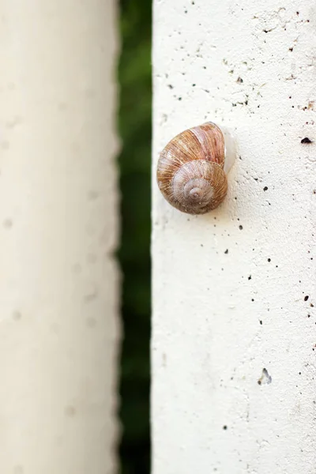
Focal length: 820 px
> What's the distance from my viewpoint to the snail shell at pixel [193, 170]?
30.9 cm
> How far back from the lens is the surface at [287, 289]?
31.3 cm
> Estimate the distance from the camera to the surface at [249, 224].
32.4 cm
